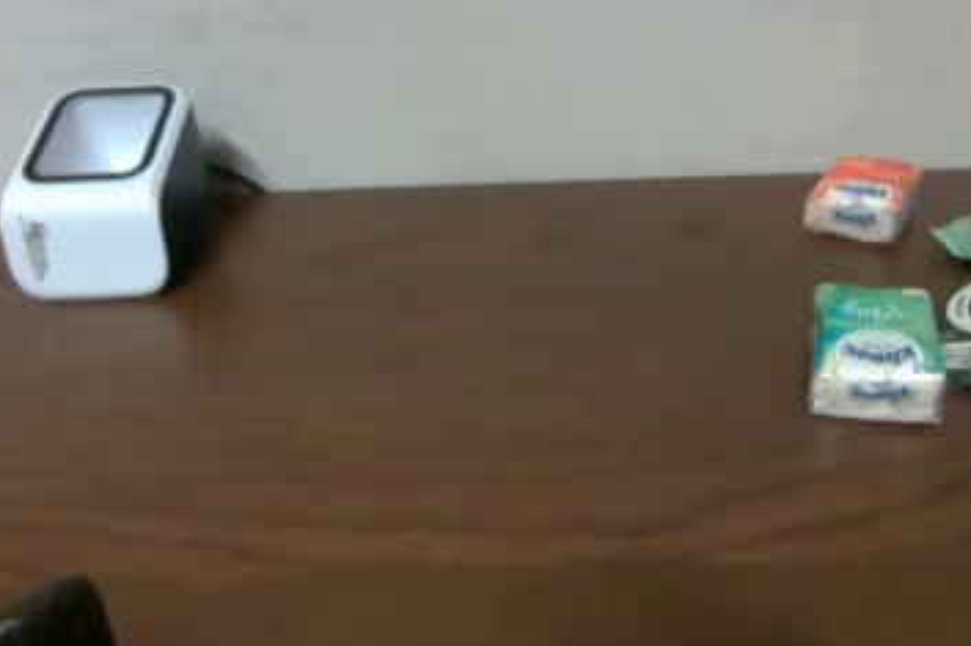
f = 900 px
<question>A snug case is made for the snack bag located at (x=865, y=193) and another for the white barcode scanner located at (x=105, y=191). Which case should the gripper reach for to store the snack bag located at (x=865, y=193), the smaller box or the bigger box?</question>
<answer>the smaller box</answer>
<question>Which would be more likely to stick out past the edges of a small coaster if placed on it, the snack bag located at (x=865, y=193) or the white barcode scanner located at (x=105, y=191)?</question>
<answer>the white barcode scanner</answer>
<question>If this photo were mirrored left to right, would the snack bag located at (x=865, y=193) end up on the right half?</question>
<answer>no</answer>
